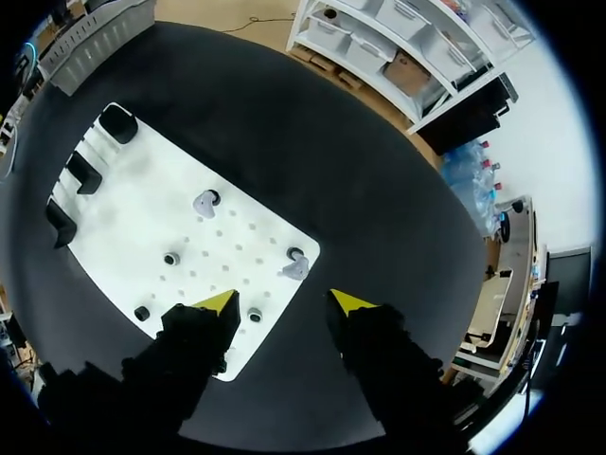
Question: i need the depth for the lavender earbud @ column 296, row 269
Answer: 13.2 cm, roughly.

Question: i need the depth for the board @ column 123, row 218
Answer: 13.3 cm, roughly.

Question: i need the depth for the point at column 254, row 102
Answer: 18.5 cm, roughly.

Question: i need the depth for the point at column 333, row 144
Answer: 19.9 cm, roughly.

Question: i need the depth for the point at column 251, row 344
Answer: 14.6 cm, roughly.

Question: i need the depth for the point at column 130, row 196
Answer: 13.7 cm, roughly.

